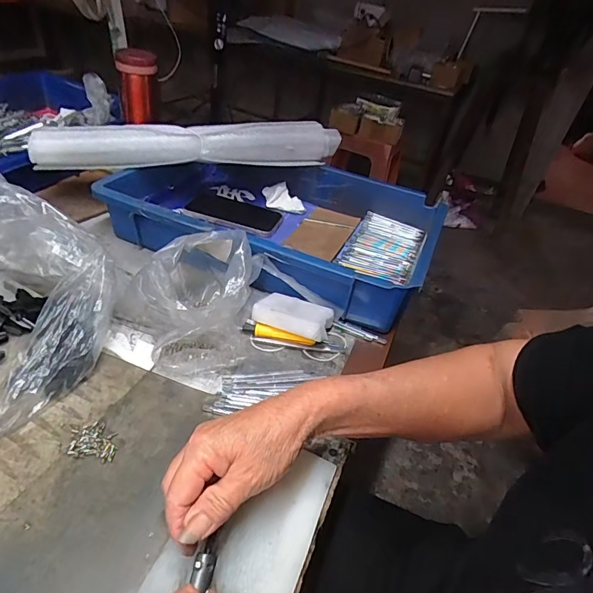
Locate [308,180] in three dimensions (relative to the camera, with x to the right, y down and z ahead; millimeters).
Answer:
(19, -184, 678)

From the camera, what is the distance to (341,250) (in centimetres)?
62.2

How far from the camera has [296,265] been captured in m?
0.478

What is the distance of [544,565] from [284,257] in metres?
0.350

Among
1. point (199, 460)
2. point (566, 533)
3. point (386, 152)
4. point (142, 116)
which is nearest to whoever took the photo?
point (566, 533)

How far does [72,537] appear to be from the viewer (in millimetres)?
291

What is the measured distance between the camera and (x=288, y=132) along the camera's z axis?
24.92 inches

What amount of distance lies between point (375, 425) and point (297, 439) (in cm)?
7.2

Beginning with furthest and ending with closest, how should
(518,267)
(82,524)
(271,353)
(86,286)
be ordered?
(518,267) > (271,353) > (86,286) > (82,524)

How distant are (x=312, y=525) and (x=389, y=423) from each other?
0.097 metres

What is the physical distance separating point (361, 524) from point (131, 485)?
241 mm

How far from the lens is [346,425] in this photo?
1.019 feet

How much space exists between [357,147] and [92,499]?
1577 millimetres

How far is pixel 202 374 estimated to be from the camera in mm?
419

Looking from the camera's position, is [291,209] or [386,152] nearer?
[291,209]

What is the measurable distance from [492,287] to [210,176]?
132.9 cm

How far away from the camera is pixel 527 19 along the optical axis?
50.89 inches

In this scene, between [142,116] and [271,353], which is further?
[142,116]

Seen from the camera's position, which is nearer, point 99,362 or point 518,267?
point 99,362

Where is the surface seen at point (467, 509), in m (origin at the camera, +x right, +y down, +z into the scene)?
(0.406, 0.507, 0.988)

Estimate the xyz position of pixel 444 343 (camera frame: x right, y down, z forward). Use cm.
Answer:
(51.2, 16.3, 146.1)

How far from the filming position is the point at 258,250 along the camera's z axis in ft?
1.582

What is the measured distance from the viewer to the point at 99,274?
39.9cm
